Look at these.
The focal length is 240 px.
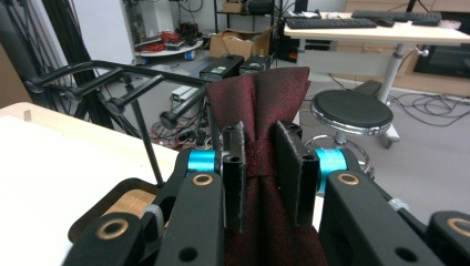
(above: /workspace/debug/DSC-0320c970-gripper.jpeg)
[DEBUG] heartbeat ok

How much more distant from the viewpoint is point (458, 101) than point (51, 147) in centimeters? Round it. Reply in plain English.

My estimate is 147 centimetres.

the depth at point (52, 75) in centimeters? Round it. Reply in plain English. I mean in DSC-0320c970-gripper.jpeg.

Roughly 20 centimetres from the viewpoint.

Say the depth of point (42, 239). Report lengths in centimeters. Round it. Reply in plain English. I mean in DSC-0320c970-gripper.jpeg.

Looks like 28 centimetres.

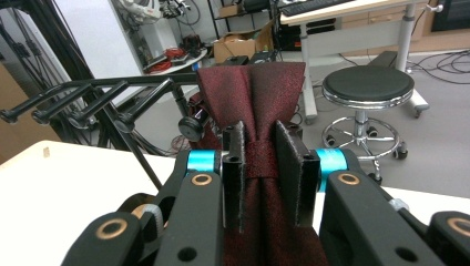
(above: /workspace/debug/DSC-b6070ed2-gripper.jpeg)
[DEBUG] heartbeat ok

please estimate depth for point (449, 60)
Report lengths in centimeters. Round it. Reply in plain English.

The depth is 176 centimetres.

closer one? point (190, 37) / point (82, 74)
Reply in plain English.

Closer: point (82, 74)

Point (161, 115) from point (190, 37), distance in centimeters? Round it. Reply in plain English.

Estimated: 142 centimetres.

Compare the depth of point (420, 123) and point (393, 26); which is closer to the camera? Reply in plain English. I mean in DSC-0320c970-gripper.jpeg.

Should be point (393, 26).

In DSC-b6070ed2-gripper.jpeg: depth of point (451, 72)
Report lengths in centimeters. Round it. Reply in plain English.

About 162 centimetres from the camera.

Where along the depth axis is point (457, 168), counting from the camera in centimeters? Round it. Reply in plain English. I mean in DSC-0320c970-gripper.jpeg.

That's 128 centimetres.

